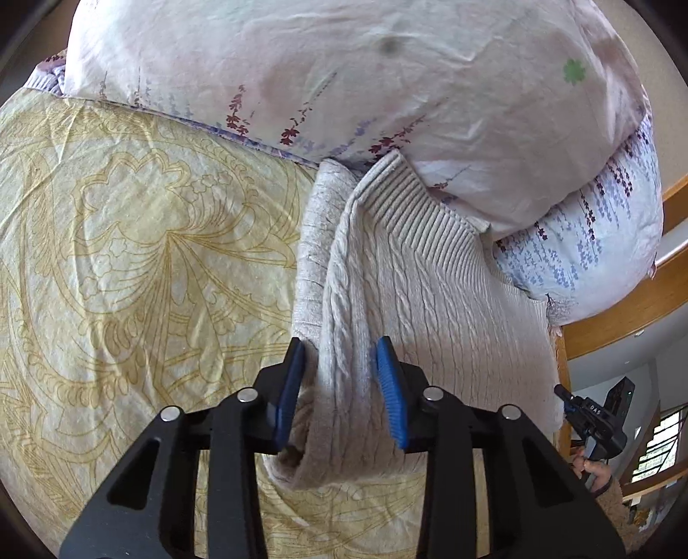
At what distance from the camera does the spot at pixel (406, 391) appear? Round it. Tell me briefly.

The spot at pixel (406, 391) sits 8 centimetres from the camera.

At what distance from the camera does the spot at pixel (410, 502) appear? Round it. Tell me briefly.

The spot at pixel (410, 502) sits 14 centimetres from the camera.

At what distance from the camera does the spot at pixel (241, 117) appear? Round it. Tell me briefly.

The spot at pixel (241, 117) sits 15 centimetres from the camera.

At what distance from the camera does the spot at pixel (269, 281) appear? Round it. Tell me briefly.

The spot at pixel (269, 281) sits 16 centimetres from the camera.

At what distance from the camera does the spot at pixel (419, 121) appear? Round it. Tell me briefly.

The spot at pixel (419, 121) sits 15 centimetres from the camera.

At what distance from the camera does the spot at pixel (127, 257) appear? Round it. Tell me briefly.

The spot at pixel (127, 257) sits 11 centimetres from the camera.

